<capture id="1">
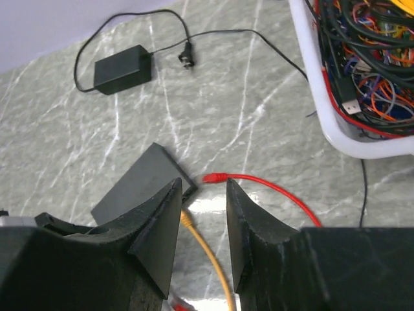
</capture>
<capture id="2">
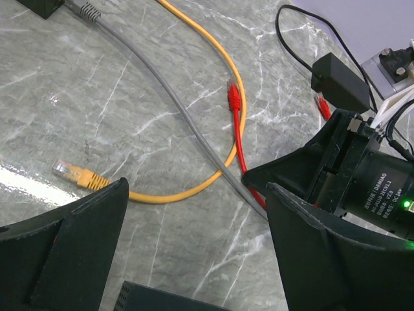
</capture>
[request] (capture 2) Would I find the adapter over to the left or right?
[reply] Right.
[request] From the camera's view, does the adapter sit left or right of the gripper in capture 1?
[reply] Left.
